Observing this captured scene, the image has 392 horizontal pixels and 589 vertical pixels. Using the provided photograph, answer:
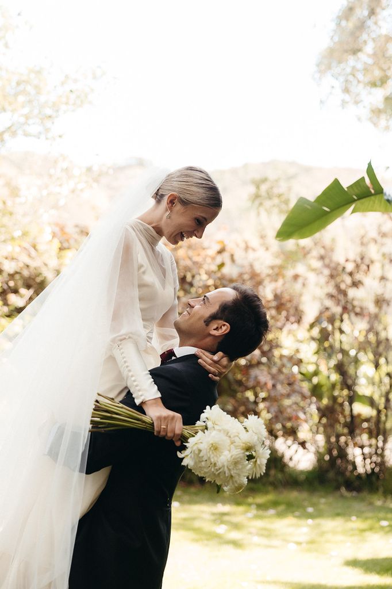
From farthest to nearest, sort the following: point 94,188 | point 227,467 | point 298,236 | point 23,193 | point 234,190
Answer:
point 234,190 → point 94,188 → point 23,193 → point 298,236 → point 227,467

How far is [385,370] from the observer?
23.0 ft

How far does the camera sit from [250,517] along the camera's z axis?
5992 millimetres

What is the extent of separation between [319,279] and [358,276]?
0.45 meters

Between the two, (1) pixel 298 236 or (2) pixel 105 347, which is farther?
(1) pixel 298 236

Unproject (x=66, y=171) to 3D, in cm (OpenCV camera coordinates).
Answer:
(-141, -135, 696)

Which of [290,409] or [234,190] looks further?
[234,190]

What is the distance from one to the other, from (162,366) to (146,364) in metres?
0.26

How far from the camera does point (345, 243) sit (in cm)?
823

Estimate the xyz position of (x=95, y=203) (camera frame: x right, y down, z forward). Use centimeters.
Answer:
(-124, -111, 785)

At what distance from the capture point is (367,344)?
693 centimetres

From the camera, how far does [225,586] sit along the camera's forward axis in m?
4.14

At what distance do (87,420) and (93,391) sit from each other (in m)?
0.11

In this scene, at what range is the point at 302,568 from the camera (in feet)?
15.2

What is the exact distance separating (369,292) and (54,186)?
3.63m

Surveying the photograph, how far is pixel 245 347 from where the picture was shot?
2.33m

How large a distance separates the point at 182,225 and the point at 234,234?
5.66 m

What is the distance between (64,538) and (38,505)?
0.46 feet

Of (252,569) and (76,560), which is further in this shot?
(252,569)

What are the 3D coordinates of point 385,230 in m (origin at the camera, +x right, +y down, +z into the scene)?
(2.13, -0.72, 7.13)

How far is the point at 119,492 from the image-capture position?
6.84ft

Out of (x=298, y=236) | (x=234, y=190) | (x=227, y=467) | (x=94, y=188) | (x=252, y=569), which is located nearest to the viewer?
(x=227, y=467)

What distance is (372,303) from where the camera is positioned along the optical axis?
7098mm
